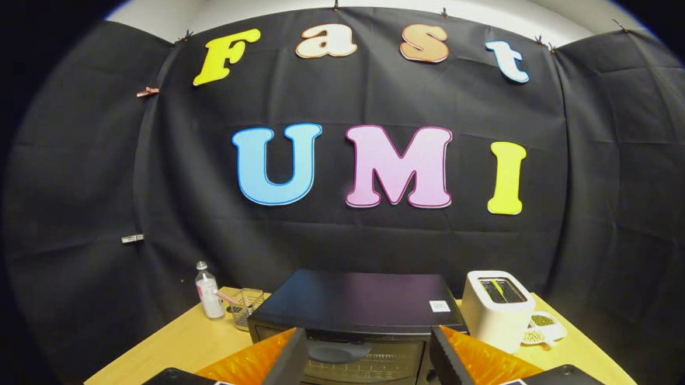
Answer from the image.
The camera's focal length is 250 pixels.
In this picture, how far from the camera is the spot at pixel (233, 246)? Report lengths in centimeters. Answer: roughly 84.1 centimeters
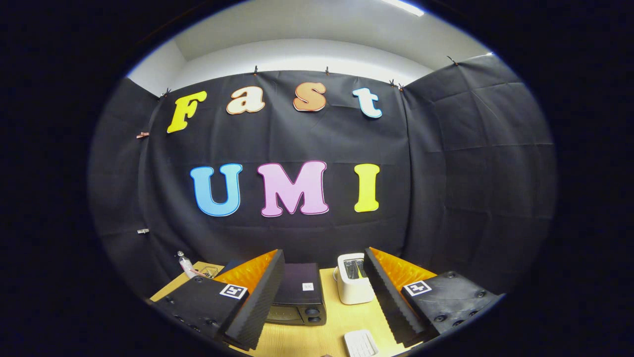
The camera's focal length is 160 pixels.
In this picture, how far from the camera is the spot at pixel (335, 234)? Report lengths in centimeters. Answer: roughly 85.8 centimeters
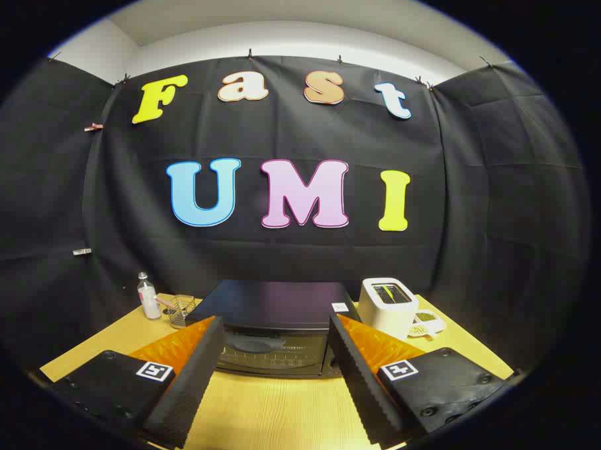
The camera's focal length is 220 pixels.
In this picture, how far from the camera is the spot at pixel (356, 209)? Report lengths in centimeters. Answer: roughly 90.1 centimeters
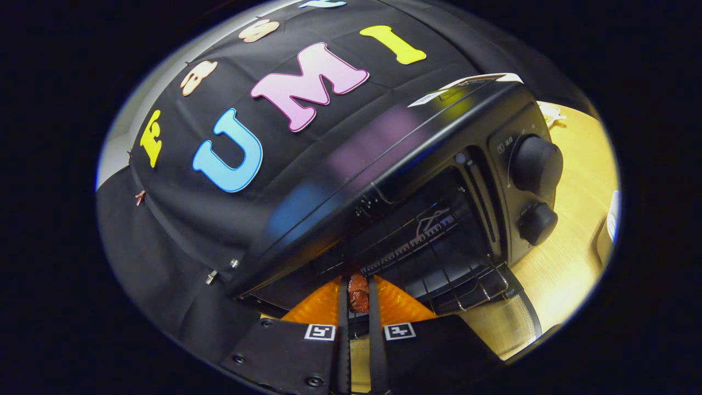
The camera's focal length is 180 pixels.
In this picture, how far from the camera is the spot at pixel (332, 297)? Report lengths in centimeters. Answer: roughly 10.1 centimeters
